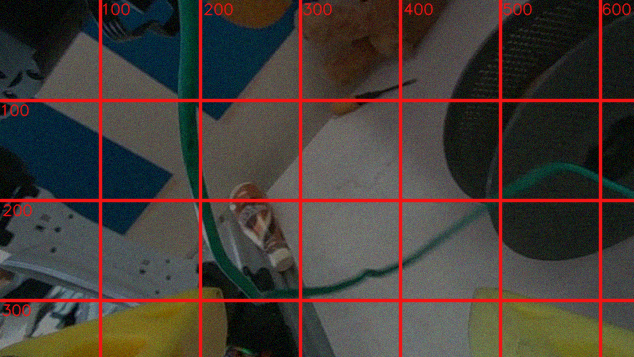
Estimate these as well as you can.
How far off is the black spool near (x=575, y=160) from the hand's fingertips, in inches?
9.9 inches.
